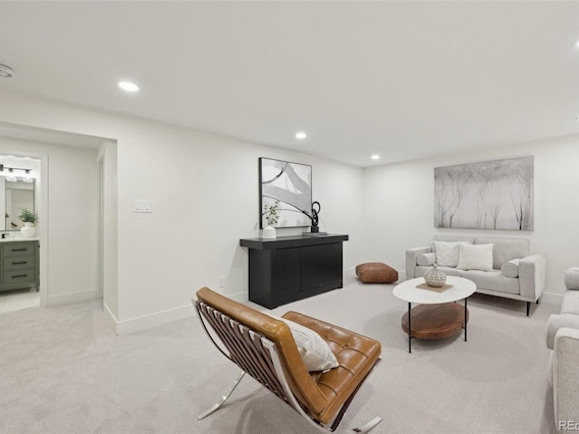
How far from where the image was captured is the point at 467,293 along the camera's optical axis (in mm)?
2551

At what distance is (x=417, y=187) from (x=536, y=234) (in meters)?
1.86

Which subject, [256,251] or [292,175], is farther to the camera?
[292,175]

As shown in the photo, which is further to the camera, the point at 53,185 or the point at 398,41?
the point at 53,185

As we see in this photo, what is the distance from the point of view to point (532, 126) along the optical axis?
324cm

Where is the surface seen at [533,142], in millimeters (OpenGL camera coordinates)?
(3452, 1058, -3865)

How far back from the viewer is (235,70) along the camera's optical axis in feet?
6.83

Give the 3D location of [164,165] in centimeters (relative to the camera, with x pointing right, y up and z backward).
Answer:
(-141, 58, -325)

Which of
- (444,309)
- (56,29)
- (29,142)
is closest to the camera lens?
(56,29)

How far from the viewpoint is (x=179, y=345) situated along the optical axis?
2.68 m

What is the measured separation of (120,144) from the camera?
9.69 ft

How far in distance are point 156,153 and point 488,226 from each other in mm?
4744

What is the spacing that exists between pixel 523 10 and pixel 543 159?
3329 millimetres

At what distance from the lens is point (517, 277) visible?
3342mm

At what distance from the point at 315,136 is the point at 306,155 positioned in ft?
3.51

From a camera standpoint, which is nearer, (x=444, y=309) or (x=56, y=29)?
(x=56, y=29)

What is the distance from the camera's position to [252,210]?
13.4 feet

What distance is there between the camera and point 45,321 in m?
3.33

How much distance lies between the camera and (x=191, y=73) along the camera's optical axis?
7.00ft

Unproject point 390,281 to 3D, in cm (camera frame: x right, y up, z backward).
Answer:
(175, -111, -478)

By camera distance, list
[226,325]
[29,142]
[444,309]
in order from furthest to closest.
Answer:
[29,142] → [444,309] → [226,325]

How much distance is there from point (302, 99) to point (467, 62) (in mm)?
1299

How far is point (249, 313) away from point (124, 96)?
91.4 inches
